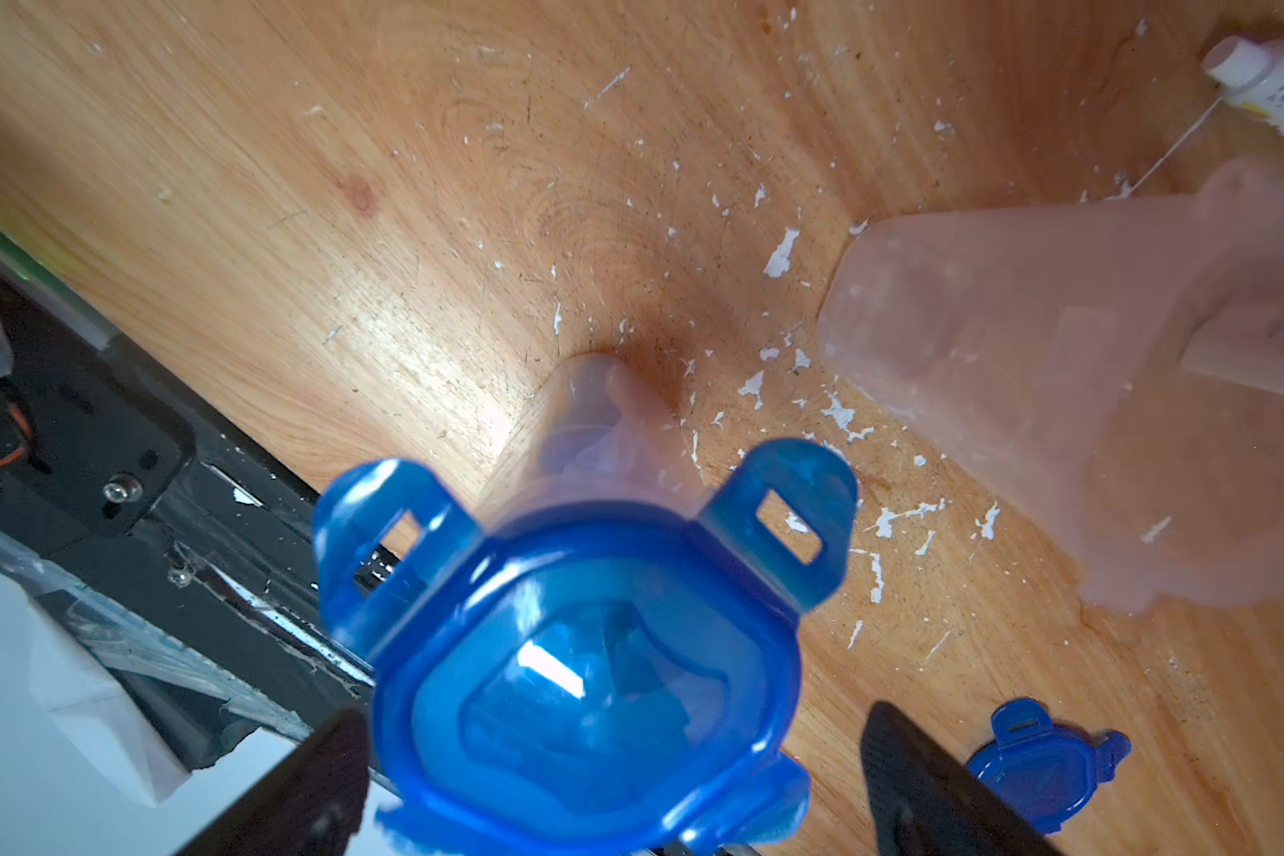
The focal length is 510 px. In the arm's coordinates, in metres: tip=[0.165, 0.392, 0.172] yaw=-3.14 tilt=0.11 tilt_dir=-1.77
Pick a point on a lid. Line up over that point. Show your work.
Lid: at (584, 668)
Where the gripper would land: (620, 715)
Offset right in the image ~ -0.007 m
Offset up in the image ~ 0.011 m
Image right, in the arm's axes = (cos(yaw), sin(yaw)) = (cos(-3.14), sin(-3.14)) = (-1.000, -0.002)
Image up, in the arm's axes = (-sin(yaw), cos(yaw)) = (0.002, -1.000)
Move = offset right * image right + offset up * image up = -0.007 * (-1.000, -0.002) + 0.011 * (0.002, -1.000) = (0.007, -0.011) m
New position = tip + move = (0.165, 0.392) + (0.007, -0.011) = (0.172, 0.381) m
Distance to move = sqrt(0.007**2 + (-0.011)**2) = 0.013 m
Lined up already (within 0.02 m)? 0.013 < 0.02, so yes
